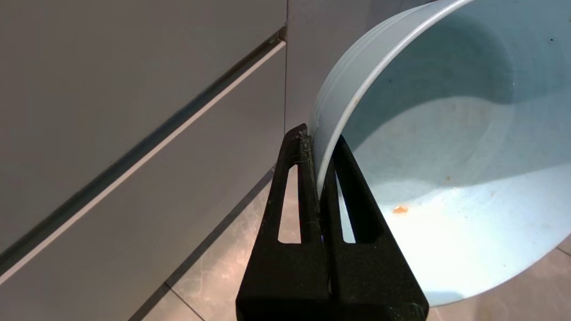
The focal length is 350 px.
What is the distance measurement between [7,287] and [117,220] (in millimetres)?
118

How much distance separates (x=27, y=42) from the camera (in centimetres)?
22.7

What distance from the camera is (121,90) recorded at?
31.1cm

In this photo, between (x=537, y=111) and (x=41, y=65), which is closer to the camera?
(x=537, y=111)

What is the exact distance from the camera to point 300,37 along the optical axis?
21.16 inches

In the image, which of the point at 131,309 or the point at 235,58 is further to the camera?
the point at 131,309

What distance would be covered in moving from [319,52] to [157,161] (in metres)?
0.362

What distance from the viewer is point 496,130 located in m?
0.205

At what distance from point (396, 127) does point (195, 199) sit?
15.97 inches

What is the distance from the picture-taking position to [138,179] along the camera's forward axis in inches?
15.75

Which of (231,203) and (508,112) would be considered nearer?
(508,112)

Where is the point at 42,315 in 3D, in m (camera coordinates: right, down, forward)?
(-0.276, 0.177, 0.385)

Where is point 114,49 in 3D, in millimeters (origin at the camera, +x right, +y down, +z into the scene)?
(-144, -93, 283)

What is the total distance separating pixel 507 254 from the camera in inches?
7.65

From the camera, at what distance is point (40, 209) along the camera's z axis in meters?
0.305

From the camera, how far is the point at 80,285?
41.3 cm

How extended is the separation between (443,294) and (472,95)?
11.3 cm

